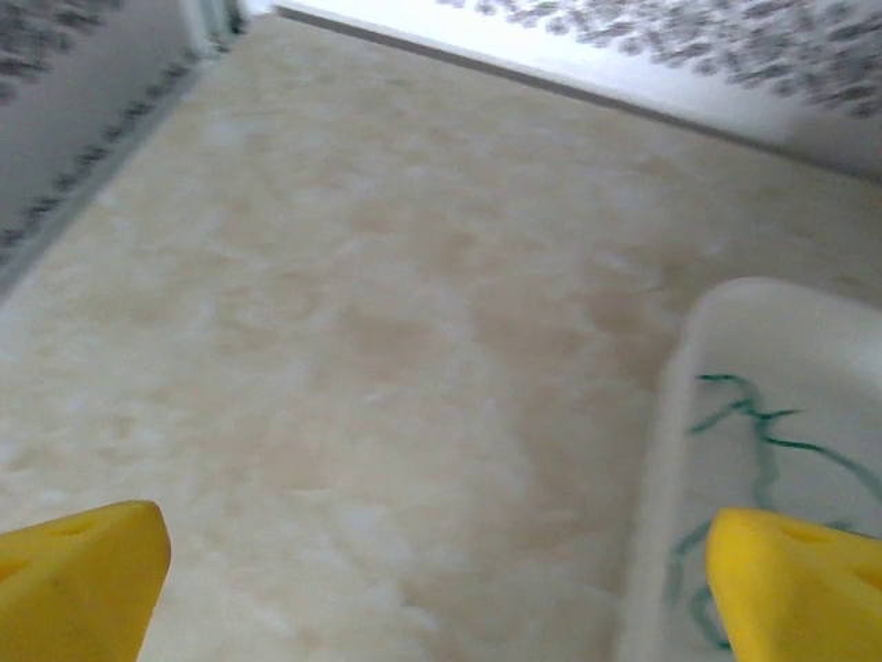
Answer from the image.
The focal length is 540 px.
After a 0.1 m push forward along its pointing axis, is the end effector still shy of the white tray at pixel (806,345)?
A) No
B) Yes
B
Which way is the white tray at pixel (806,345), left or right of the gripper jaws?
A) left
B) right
B
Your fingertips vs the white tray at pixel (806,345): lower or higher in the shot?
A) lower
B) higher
A
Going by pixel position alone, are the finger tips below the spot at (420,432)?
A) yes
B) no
A
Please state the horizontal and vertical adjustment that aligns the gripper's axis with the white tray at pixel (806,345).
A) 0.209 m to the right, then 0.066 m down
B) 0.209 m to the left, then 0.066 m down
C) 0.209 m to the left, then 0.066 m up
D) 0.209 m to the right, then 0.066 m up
A
